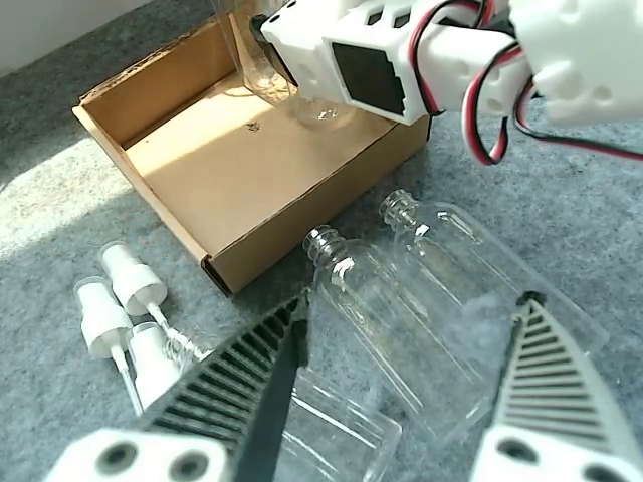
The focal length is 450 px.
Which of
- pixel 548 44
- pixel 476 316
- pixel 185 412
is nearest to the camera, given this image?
pixel 185 412

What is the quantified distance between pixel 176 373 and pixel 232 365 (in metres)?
0.117

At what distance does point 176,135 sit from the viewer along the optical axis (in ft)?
1.004

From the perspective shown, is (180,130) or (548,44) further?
(180,130)

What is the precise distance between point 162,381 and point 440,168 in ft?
0.610

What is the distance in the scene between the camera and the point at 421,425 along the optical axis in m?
0.199

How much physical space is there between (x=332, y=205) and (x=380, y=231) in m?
0.030

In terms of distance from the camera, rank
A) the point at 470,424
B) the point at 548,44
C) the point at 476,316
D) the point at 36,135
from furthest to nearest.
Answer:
the point at 36,135
the point at 476,316
the point at 470,424
the point at 548,44

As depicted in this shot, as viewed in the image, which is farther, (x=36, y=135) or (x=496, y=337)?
(x=36, y=135)

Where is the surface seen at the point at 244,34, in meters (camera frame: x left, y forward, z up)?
(0.048, 0.283, 0.128)

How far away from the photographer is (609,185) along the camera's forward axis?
244 millimetres

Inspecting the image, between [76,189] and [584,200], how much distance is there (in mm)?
303

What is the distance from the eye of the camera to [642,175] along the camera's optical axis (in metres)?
0.244

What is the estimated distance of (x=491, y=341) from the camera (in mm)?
212

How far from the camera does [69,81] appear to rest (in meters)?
0.353

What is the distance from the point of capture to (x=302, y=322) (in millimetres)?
124

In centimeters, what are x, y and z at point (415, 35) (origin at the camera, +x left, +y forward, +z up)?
(-3.0, 14.4, 6.5)

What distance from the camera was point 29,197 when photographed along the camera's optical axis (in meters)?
0.298

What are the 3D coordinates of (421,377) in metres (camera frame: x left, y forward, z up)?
(-0.046, 0.209, -0.063)

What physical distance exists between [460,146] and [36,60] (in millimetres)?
346

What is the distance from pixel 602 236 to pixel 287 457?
0.613 feet

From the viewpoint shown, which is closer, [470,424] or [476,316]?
[470,424]

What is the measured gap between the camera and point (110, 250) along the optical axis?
249 millimetres
